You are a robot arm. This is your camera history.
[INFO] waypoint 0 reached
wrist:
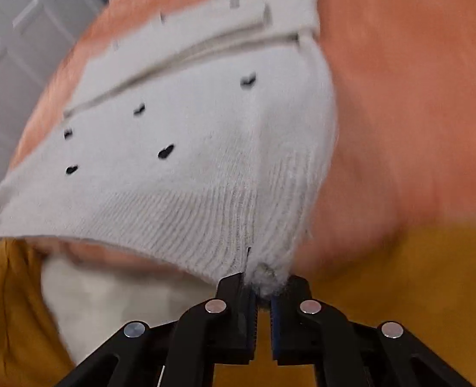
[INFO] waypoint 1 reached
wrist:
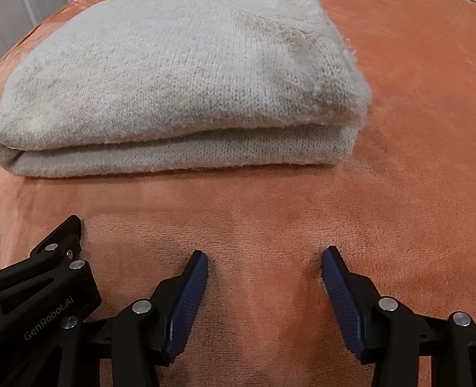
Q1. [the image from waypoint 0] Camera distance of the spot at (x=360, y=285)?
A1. It's roughly 17.0 cm from the lens.

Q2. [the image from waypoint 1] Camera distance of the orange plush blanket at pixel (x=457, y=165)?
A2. Looks like 12.9 cm.

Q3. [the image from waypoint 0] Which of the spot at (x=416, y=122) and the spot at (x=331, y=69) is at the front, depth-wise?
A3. The spot at (x=416, y=122), I think.

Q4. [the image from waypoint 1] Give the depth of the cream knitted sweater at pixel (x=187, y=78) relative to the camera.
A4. I'd estimate 10.7 cm.

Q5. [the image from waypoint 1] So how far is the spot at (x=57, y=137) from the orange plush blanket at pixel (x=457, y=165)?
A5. Close to 24.4 cm.

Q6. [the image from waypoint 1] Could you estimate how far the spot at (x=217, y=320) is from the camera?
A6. Roughly 10.3 cm.

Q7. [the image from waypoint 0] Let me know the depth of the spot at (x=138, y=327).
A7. It's about 7.3 cm away.

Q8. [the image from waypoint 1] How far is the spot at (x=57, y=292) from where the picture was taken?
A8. I'd say 7.6 cm.

